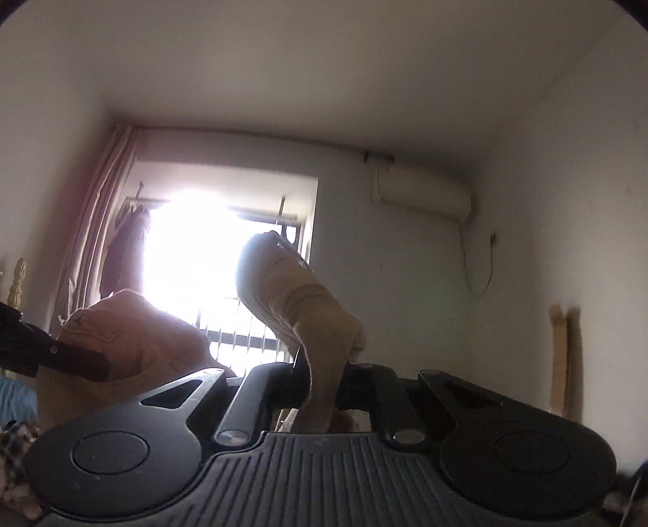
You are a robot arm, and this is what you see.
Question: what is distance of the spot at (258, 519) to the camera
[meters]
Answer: 0.04

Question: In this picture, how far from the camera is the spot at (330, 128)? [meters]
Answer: 1.95

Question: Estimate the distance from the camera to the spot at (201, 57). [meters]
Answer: 1.33

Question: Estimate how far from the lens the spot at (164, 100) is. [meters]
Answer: 1.63

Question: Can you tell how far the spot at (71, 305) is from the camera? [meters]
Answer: 1.41

